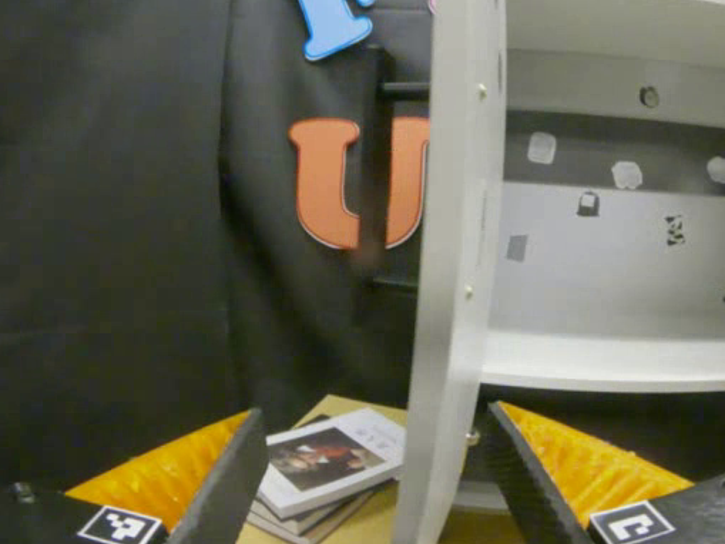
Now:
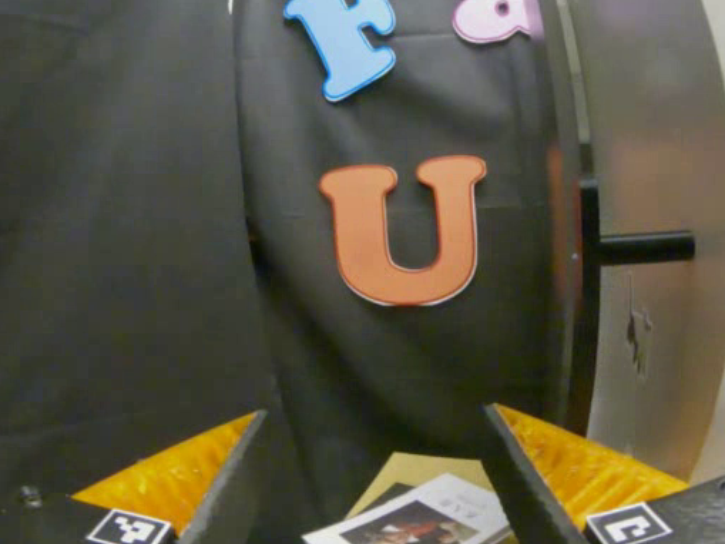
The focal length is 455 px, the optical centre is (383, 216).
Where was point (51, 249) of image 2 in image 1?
[43, 163]
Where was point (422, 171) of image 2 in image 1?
[381, 129]
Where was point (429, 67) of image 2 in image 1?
[401, 38]
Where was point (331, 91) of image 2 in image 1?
[310, 51]
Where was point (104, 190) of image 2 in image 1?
[97, 117]
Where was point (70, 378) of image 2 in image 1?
[41, 280]
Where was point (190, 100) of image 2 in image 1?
[183, 48]
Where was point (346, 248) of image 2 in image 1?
[306, 191]
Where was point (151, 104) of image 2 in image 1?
[148, 48]
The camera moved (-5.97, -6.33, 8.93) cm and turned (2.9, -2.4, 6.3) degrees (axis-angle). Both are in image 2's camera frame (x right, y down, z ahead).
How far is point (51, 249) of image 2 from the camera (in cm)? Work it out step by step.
Same point in image 1: (43, 163)
Lens distortion: too large to triangulate
Estimated depth: about 54.8 cm
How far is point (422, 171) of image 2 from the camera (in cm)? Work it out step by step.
Same point in image 1: (381, 129)
Lens distortion: too large to triangulate
Estimated depth: about 89.8 cm
